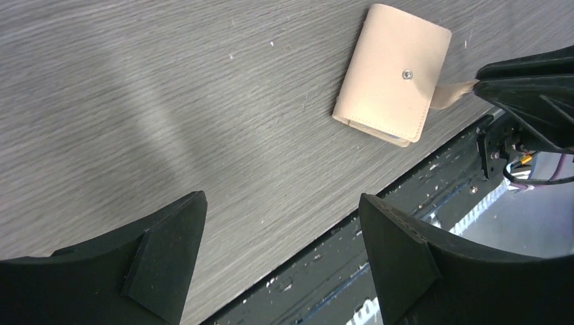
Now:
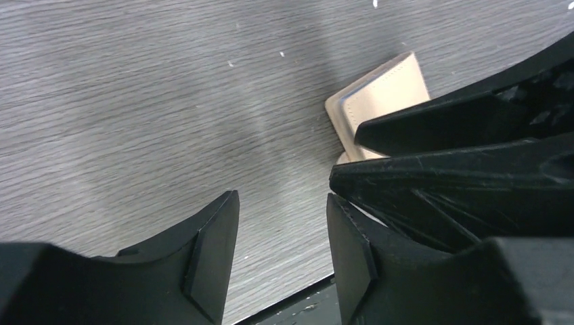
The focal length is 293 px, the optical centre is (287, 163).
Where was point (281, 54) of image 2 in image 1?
[271, 44]
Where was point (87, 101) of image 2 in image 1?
[115, 101]
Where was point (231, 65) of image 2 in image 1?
[231, 57]
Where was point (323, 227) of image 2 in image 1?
[321, 187]
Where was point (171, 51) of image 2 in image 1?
[181, 50]
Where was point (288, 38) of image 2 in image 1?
[275, 29]
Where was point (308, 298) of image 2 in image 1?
[315, 250]
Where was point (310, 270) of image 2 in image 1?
[314, 225]
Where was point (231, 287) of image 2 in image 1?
[253, 248]
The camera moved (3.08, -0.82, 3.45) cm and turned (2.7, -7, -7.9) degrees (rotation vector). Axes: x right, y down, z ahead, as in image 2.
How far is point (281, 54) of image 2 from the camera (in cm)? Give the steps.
Match in image 1: (271, 44)
Lens distortion: small
With the camera's turn undone = (271, 44) rotated by (-2.7, 7, 7.9) degrees = (322, 61)
Shift in x = 322 − 281 = 41 px
Pixels from centre = 322 − 287 = 35 px
Depth = (focal length × move right − pixels from centre × move ahead) / shift = (293 × 3.08 − 35 × 3.45) / 41 = (902.44 − 120.75) / 41 = 781.69 / 41 = 19.1 cm
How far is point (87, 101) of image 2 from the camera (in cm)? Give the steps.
Match in image 1: (115, 101)
Lens distortion: small
With the camera's turn undone = (115, 101) rotated by (-2.7, 7, 7.9) degrees = (170, 99)
Shift in x = 170 − 87 = 83 px
Pixels from centre = 170 − 287 = -117 px
Depth = (focal length × move right − pixels from centre × move ahead) / shift = (293 × 3.08 − (-117) × 3.45) / 83 = (902.44 − (-403.65)) / 83 = 1306.09 / 83 = 15.7 cm
